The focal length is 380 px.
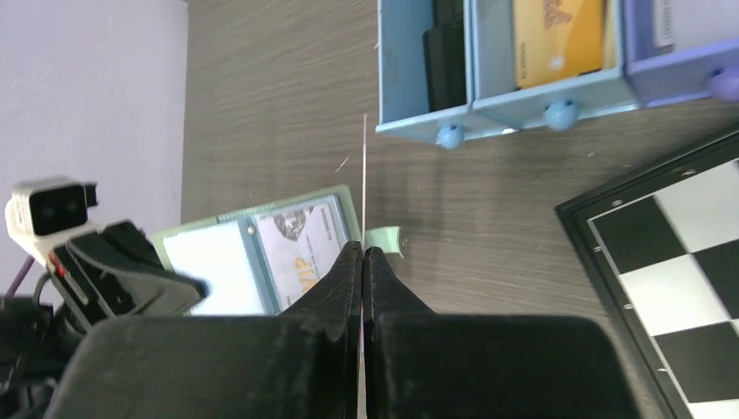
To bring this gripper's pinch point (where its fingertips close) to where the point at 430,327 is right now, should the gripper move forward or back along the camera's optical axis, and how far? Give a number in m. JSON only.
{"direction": "back", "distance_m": 0.116}

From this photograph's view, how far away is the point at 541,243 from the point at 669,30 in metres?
0.142

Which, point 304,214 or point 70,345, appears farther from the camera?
point 70,345

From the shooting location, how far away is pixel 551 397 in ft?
0.099

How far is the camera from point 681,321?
0.647 ft

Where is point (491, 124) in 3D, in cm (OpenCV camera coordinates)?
(8.2, -5.9, 25.6)

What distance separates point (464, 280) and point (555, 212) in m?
0.096

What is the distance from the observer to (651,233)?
20.6cm

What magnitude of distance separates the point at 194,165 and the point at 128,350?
0.682 m

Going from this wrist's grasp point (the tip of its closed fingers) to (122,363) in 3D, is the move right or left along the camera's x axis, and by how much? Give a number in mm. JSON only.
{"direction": "left", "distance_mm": 18}

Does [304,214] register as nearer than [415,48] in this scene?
Yes

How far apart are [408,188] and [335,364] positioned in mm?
302

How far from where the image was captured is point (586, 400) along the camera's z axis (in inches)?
1.19

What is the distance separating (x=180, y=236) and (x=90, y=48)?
0.561 meters

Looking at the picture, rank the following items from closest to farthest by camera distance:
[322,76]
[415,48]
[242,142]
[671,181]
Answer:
1. [671,181]
2. [415,48]
3. [322,76]
4. [242,142]

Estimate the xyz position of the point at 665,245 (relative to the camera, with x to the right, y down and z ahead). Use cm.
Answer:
(15.9, 1.9, 20.2)

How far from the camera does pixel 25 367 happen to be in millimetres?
313

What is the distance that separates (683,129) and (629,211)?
2.21 inches

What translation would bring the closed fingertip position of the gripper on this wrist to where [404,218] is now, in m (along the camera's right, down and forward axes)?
(0.033, -0.010, 0.197)

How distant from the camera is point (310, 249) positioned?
0.910 feet

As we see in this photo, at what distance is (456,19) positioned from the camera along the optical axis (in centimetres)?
28.9

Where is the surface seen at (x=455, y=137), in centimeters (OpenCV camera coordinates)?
(5.8, -5.1, 26.3)

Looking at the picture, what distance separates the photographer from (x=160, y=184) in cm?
72.4

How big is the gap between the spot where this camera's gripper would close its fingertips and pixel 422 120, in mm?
123

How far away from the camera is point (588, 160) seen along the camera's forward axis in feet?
0.804

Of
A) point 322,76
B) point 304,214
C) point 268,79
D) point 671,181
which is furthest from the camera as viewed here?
point 268,79

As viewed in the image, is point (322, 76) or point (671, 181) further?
point (322, 76)
